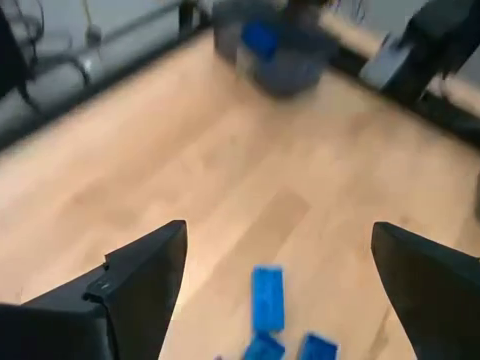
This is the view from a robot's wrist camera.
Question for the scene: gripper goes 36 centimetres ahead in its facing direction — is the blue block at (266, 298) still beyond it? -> no
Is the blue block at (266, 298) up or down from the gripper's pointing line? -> down
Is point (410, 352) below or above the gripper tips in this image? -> below
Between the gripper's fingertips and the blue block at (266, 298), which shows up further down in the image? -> the blue block at (266, 298)
